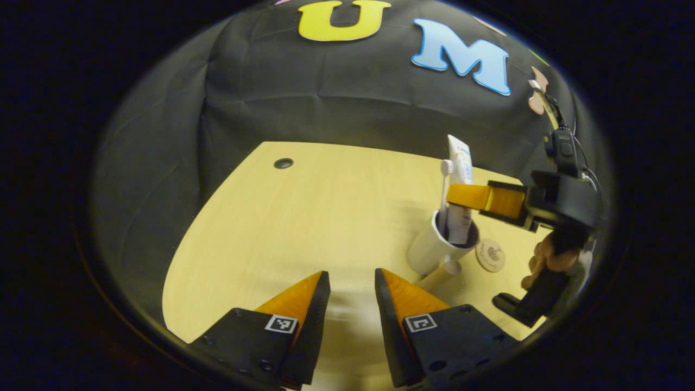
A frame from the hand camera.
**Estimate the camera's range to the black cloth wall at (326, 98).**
The black cloth wall at (326, 98) sits about 514 mm away.

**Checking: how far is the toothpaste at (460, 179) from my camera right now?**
Roughly 208 mm from the viewpoint.

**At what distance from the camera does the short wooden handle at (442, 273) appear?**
Maybe 172 mm.

